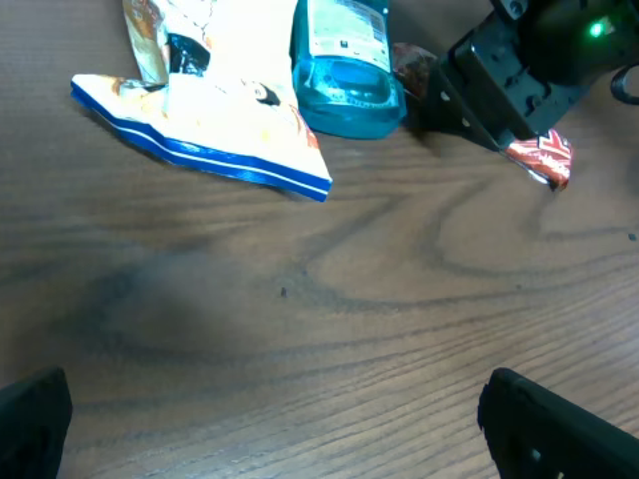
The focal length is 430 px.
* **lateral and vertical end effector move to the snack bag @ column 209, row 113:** left 3.2 centimetres and up 3.4 centimetres
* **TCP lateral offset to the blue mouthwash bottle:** right 4.6 centimetres
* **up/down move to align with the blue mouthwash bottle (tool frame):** up 3.9 centimetres
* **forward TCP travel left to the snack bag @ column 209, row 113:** 15.3 centimetres
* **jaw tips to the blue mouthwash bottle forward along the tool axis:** 21.1 centimetres
